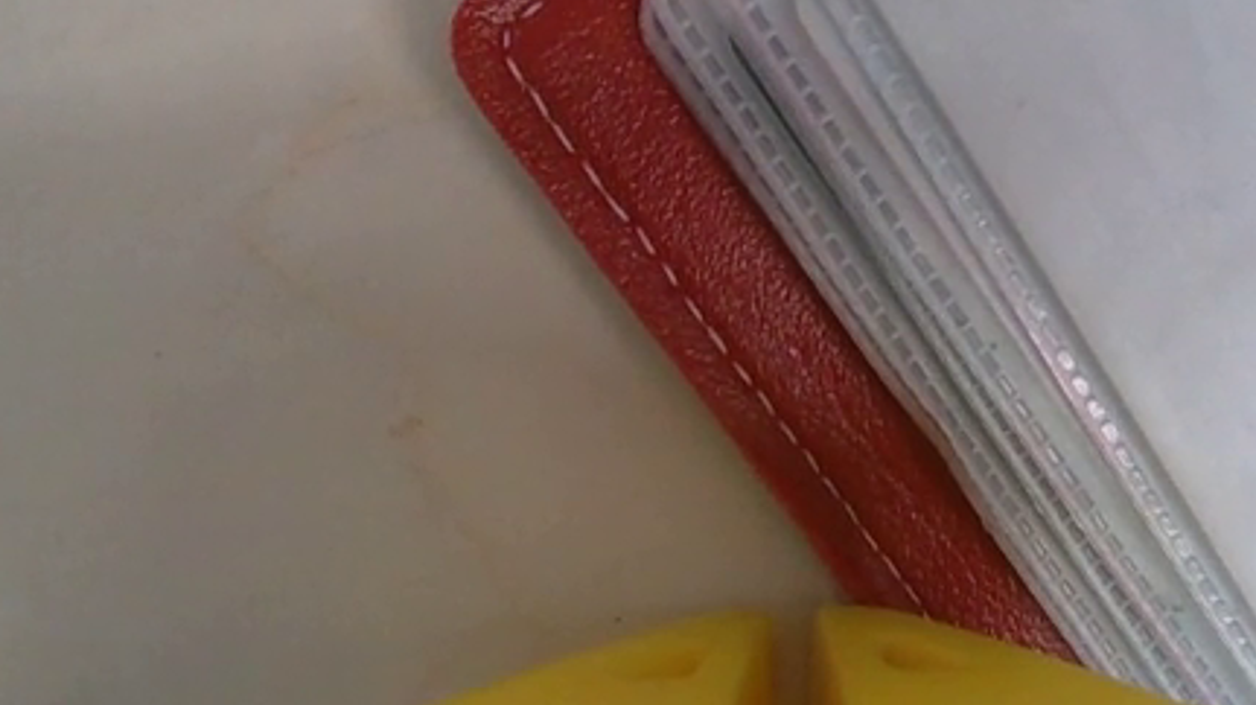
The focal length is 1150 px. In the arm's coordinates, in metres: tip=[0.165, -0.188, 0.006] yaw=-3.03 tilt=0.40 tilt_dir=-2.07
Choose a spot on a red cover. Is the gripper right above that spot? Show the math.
Red cover: at (555, 62)
Spot straight below the gripper: (792, 646)
Offset right in the picture ≈ -0.017 m
Offset up in the picture ≈ 0.047 m
Picture right, in the arm's axes = (cos(yaw), sin(yaw)) = (cos(-3.03), sin(-3.03)) = (-0.994, -0.111)
Picture up, in the arm's axes = (-sin(yaw), cos(yaw)) = (0.111, -0.994)
Move = offset right * picture right + offset up * picture up = -0.017 * (-0.994, -0.111) + 0.047 * (0.111, -0.994) = (0.022, -0.045) m
New position = tip + move = (0.165, -0.188) + (0.022, -0.045) = (0.187, -0.233) m
Distance to move = sqrt(0.022^2 + (-0.045)^2) = 0.050 m
Lined up (within 0.02 m)? 0.050 >= 0.02, so no
